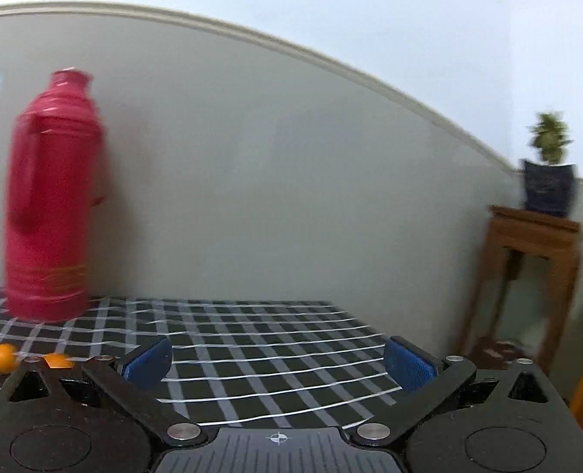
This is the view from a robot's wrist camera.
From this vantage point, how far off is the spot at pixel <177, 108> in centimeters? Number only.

54.0

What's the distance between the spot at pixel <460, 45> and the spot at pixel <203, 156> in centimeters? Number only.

102.1

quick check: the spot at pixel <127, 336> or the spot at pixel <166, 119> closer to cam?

spot at pixel <127, 336>

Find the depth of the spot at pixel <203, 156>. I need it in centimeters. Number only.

57.6

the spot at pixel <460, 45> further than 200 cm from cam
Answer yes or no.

No.

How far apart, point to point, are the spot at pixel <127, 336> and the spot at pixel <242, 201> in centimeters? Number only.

33.9

